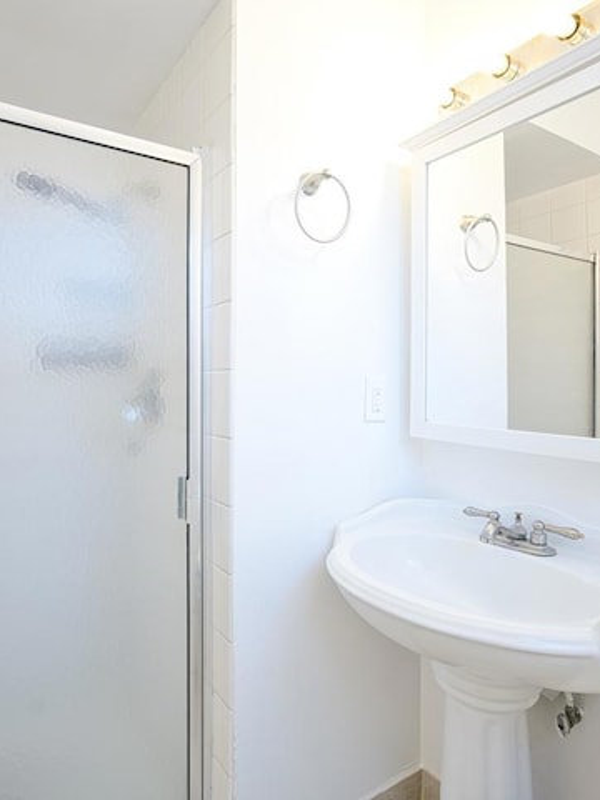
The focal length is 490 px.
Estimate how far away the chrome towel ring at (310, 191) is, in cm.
124.7
